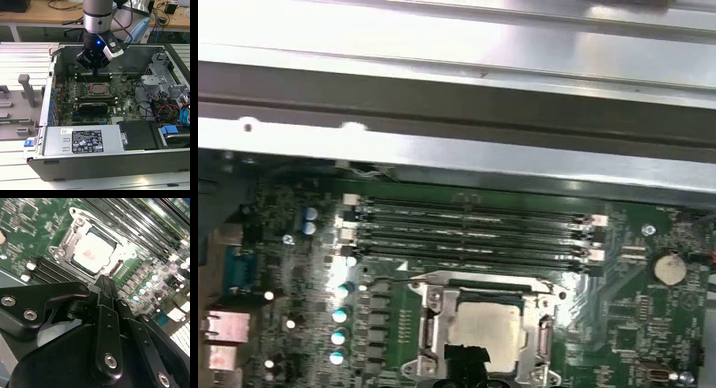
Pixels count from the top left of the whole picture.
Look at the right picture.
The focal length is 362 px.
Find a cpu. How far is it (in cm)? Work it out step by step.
Pixel: (489, 326)
Opposite edges: (448, 331), (523, 341)
Size in pixels = √((523 − 448)² + (341 − 331)²) = 76 px
True size ≈ 4.8 cm
Depth = focal length × true size ÷ size in pixels = 362 × 4.8 ÷ 76 = 22.9 cm
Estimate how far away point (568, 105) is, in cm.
8.0
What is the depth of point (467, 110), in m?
0.080
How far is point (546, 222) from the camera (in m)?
0.231
